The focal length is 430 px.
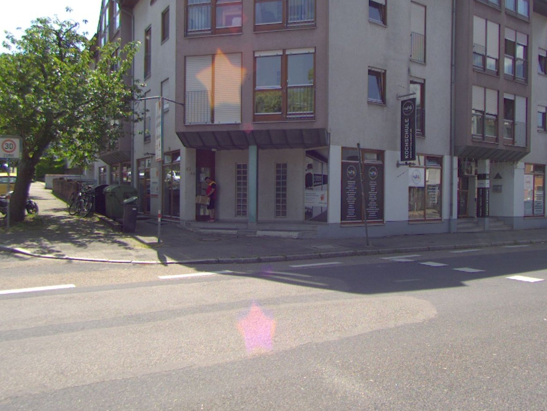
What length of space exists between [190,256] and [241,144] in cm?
683

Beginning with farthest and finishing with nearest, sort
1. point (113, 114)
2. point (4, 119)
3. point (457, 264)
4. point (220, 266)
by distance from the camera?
point (113, 114), point (4, 119), point (457, 264), point (220, 266)

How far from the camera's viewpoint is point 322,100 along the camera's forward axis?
13.4 meters

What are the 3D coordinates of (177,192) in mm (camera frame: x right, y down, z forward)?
(-3556, -456, 15815)

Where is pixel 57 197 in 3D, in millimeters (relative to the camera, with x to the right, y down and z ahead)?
(-11295, -400, 22020)

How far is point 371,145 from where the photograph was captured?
52.0 ft

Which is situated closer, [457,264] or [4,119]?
[457,264]

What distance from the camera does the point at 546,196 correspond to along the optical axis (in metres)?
23.2

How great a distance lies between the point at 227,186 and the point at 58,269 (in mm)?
8398

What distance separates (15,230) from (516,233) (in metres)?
17.8

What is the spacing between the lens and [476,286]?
741 centimetres

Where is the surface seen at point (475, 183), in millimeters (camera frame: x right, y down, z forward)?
(9188, -992, 20020)

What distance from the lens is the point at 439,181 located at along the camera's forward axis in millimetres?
18161

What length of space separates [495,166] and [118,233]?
17.9 m

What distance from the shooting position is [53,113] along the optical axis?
15.1 m

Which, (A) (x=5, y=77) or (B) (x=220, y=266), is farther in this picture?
(A) (x=5, y=77)

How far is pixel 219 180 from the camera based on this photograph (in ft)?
53.3

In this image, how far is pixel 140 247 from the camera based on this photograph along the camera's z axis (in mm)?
10888

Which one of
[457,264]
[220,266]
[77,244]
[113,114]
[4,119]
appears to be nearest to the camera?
[220,266]

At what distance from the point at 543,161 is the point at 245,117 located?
687 inches

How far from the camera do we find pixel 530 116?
22.1 meters

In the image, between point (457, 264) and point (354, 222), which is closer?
point (457, 264)

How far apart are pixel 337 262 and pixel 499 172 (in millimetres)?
15185
